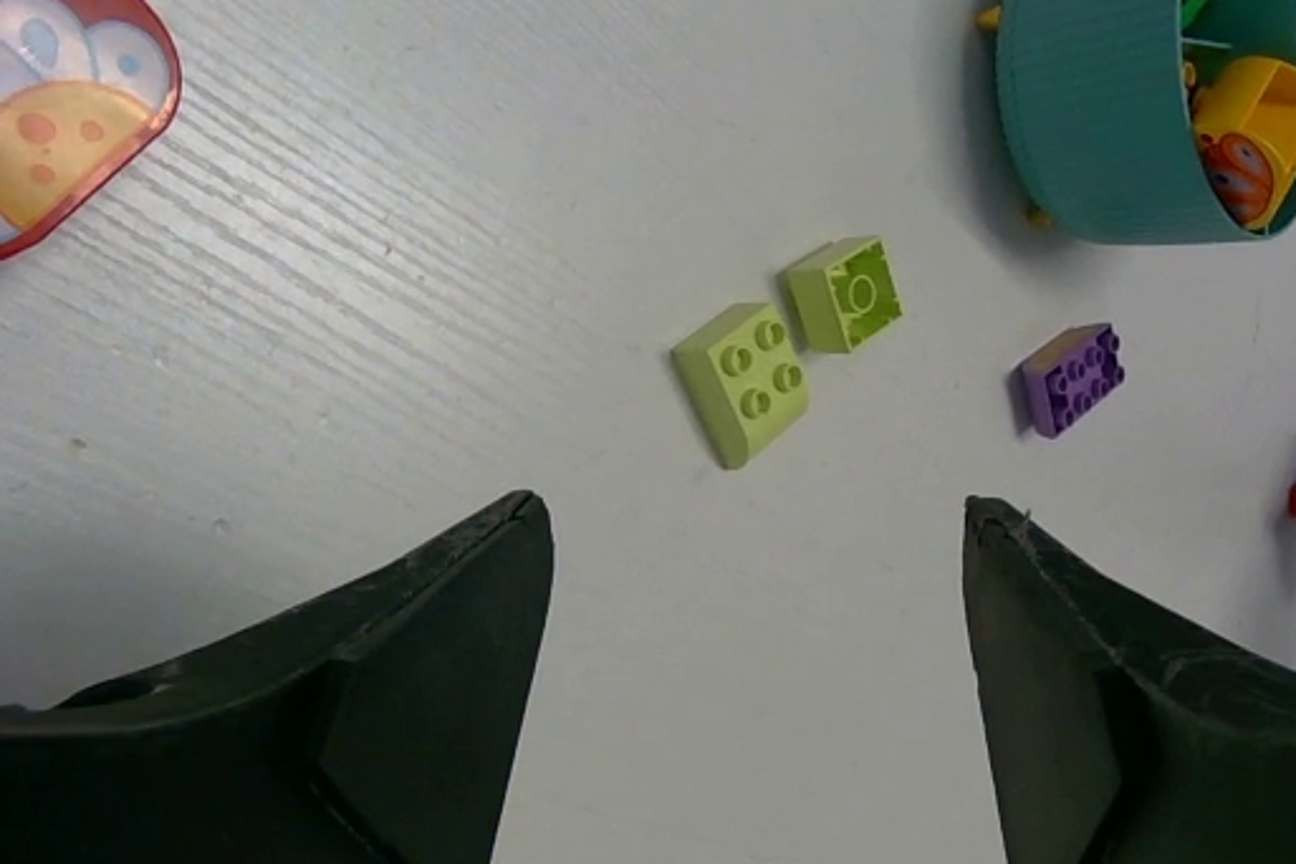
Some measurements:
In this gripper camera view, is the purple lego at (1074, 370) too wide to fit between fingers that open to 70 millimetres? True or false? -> False.
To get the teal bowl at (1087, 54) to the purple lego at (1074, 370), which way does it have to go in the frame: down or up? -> down
